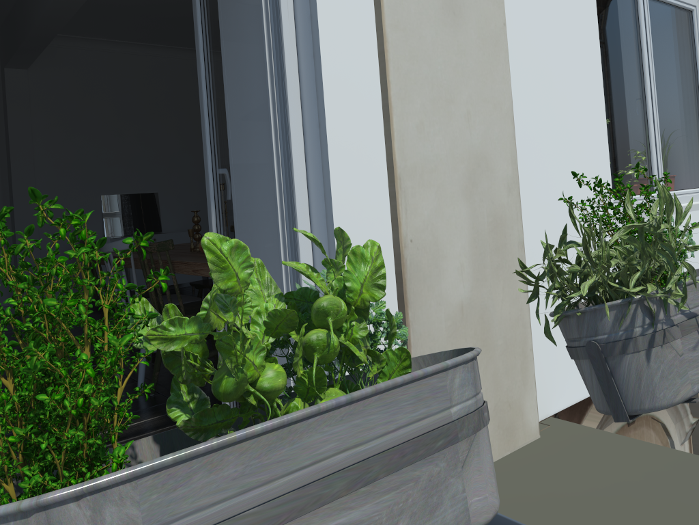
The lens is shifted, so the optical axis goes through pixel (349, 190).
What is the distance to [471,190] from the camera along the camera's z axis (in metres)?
2.10

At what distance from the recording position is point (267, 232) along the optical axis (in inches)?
597

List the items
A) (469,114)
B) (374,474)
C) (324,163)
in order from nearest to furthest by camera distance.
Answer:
1. (374,474)
2. (324,163)
3. (469,114)

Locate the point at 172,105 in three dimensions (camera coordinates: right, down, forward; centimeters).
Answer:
(-230, -110, 781)

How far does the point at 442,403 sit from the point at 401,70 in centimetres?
150

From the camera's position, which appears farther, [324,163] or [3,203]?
[3,203]

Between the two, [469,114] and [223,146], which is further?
[223,146]

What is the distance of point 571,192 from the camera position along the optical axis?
2.67 m

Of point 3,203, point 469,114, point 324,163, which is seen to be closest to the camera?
point 324,163

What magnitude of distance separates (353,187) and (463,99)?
0.54m

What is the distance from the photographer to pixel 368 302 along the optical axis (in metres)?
0.59

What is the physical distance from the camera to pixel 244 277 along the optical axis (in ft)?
1.51

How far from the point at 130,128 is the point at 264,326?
7.46m

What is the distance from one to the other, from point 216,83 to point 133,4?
8563mm

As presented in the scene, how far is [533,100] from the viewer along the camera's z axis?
8.29ft

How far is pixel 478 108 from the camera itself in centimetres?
215

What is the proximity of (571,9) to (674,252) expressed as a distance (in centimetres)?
226

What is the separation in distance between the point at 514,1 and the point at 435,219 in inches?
42.7

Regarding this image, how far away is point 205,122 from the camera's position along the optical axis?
2.34 meters

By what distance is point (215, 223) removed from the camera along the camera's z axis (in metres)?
2.34

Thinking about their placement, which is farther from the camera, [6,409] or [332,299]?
[332,299]

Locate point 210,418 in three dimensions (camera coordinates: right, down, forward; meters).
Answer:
(-0.12, 0.19, 0.51)

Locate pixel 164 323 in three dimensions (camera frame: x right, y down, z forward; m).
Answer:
(-0.14, 0.10, 0.47)
